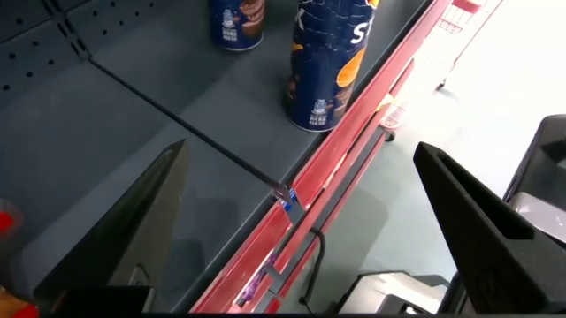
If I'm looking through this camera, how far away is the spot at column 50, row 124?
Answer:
It's about 11.8 inches away.
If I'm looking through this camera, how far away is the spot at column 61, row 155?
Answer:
It's about 11.1 inches away.
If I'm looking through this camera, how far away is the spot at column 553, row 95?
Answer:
It's about 67.3 inches away.
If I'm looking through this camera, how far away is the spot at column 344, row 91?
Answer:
It's about 10.8 inches away.
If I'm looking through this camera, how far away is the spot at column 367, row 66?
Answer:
It's about 14.3 inches away.
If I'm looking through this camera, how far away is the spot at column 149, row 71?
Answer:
It's about 13.6 inches away.
